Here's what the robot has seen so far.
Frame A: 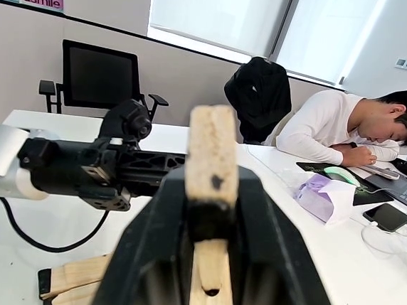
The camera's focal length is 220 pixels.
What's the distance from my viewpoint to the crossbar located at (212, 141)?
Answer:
70 mm
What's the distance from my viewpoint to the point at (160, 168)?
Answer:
177 mm
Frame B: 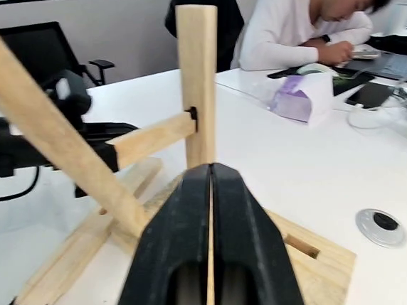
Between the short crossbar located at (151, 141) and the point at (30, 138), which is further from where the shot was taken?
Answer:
The short crossbar located at (151, 141)
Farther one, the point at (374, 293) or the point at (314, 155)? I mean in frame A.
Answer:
The point at (314, 155)
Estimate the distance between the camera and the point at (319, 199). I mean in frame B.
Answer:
313 mm
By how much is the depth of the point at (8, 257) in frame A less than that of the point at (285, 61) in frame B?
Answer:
519 mm
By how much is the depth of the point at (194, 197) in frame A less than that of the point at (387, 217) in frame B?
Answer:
221 mm
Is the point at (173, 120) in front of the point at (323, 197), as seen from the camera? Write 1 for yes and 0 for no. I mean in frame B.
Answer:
1
